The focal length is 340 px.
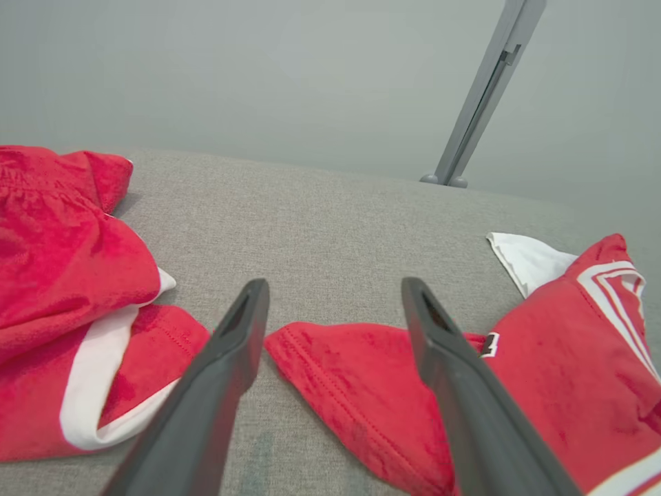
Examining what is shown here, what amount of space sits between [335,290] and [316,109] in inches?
17.88

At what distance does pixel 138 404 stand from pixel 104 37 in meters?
0.594

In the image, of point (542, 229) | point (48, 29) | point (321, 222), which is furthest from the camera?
point (48, 29)

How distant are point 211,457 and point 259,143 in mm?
642

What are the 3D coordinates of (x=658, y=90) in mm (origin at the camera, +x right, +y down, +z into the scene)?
(636, -305, 597)

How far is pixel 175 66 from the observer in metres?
0.549

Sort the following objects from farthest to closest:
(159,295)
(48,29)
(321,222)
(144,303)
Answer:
(48,29)
(321,222)
(159,295)
(144,303)

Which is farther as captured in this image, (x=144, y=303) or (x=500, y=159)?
(x=500, y=159)

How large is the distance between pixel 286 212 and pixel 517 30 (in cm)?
53.4

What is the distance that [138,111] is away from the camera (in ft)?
1.961

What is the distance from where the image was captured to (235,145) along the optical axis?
2.133 feet

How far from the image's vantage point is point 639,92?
1.978 ft

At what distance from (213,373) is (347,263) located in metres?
0.209

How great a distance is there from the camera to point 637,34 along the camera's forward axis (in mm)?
534

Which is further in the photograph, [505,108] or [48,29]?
[505,108]

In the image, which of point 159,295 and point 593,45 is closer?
point 159,295

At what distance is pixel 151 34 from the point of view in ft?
1.691

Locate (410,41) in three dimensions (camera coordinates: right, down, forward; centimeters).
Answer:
(13.1, -33.7, 53.6)

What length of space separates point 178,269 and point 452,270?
218mm

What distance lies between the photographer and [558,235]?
0.372 metres

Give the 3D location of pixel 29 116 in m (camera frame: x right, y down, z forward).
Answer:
(-0.533, -0.234, 0.592)

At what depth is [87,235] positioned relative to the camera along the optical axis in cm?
20.4

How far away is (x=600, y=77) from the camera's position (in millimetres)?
587
